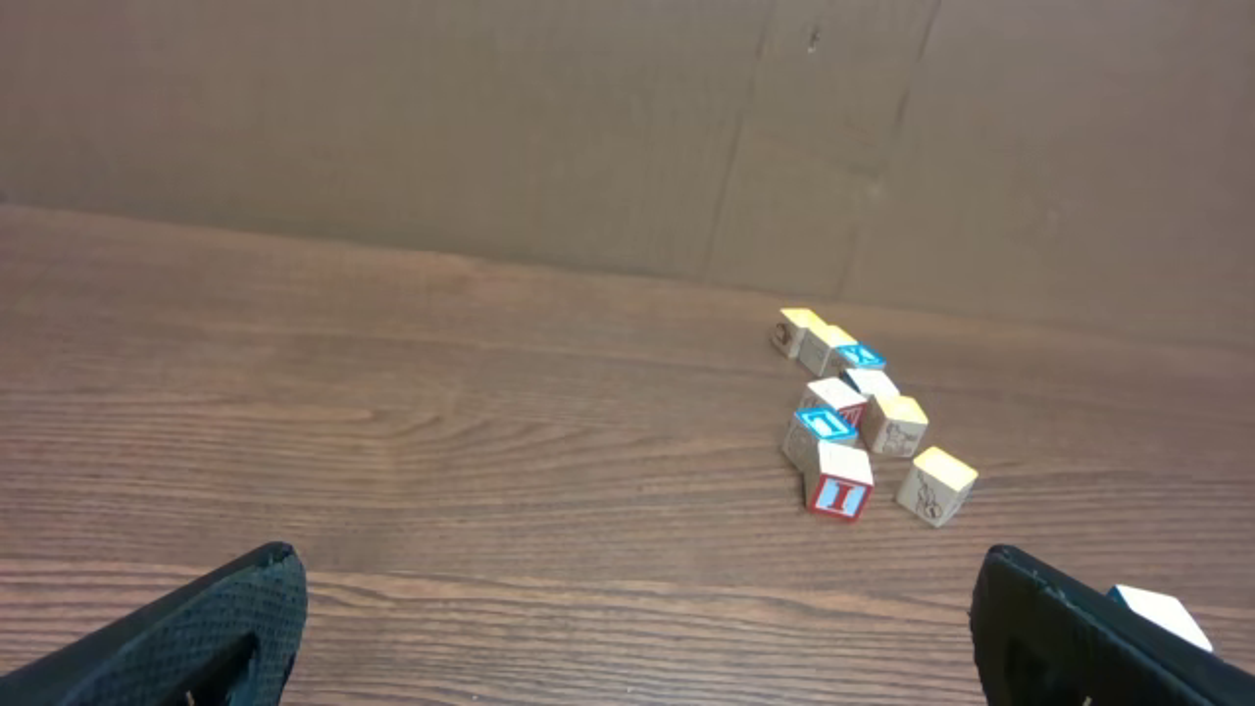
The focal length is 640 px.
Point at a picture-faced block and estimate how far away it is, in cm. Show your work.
Pixel: (838, 483)
Endpoints: (831, 514), (847, 448)
Size in the image = sqrt((847 - 831)^2 + (514 - 448)^2) = 68 px
Real size ≈ 4.0 cm
Distance = focal length * real size / size in the image = 640 * 4.0 / 68 = 37.6 cm
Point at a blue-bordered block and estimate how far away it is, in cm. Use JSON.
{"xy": [859, 355], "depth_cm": 48.3}
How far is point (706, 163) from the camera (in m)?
0.582
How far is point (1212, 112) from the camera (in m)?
0.595
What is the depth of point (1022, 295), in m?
0.679
